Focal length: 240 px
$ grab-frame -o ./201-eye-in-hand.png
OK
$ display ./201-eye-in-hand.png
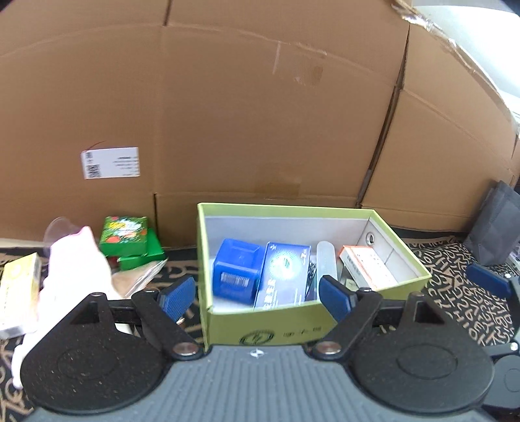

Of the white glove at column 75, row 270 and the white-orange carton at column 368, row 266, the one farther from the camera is the white-orange carton.
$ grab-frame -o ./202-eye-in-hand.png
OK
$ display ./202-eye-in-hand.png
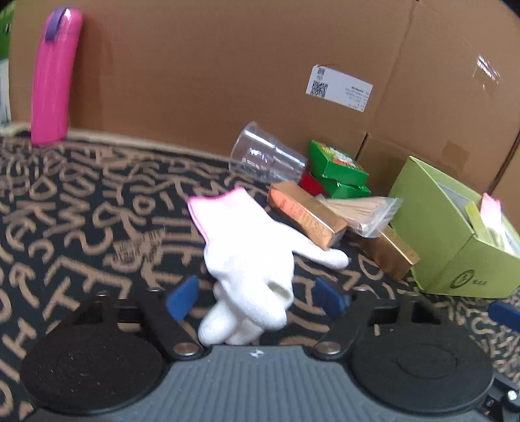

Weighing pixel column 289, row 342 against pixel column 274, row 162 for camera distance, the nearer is pixel column 289, row 342.
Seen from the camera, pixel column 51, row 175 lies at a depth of 19.5 cm.
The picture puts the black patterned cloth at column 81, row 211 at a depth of 17.6 cm.
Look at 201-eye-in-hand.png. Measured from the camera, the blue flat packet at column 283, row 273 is 27.6 cm away.
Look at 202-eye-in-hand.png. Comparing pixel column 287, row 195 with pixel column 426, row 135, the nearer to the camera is pixel column 287, row 195.
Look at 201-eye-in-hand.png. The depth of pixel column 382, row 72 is 27.4 cm.
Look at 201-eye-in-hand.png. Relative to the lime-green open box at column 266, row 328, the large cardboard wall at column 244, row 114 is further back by 7.0 cm.
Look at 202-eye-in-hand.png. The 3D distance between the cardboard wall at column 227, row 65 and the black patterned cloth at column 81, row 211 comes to 22.6 cm.
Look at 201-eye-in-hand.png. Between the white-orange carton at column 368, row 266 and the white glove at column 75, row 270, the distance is 36.4 cm.
